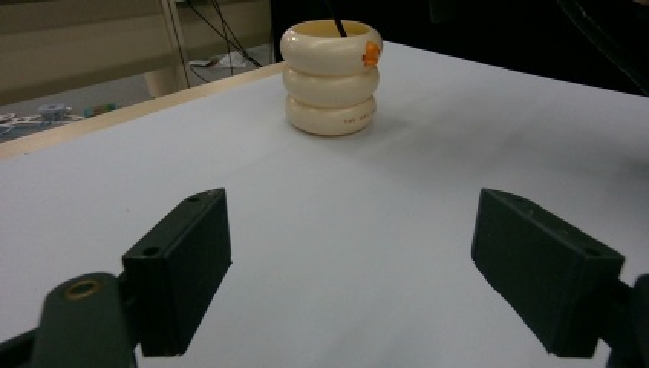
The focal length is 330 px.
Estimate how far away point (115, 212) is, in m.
0.26
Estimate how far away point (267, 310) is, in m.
0.20
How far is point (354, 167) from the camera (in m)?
0.32
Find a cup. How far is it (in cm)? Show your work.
Pixel: (329, 75)
Opposite edges: (283, 78), (378, 78)
Size in pixels = 378 - 283 = 95 px
Physical size: about 9.6 cm
Distance from the camera = focal length * physical size / size in pixels = 330 * 9.6 / 95 = 33.3 cm
